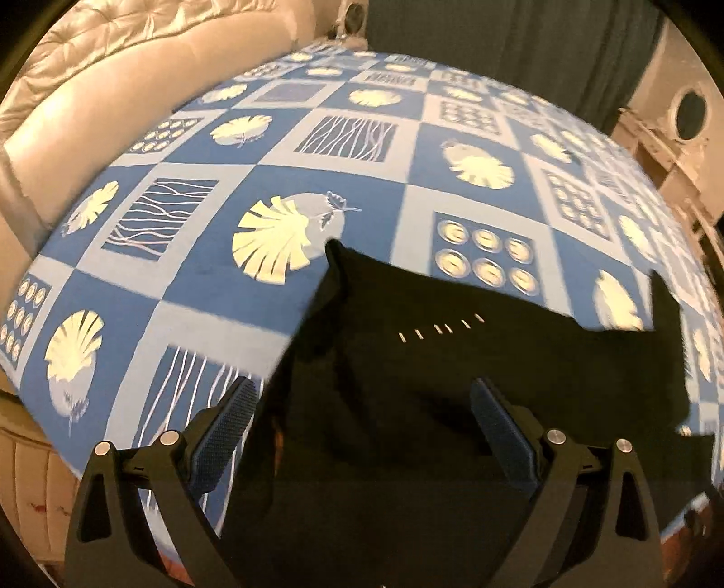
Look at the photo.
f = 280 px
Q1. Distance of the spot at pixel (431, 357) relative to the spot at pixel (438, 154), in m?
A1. 0.353 metres.

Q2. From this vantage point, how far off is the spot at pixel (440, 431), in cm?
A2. 18.3 centimetres.

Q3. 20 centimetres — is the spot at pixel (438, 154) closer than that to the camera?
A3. No.

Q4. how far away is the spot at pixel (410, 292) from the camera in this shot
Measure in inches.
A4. 9.7 inches.

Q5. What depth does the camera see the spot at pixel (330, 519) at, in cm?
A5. 14.5 centimetres.

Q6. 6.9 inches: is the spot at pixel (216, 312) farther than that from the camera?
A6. Yes.

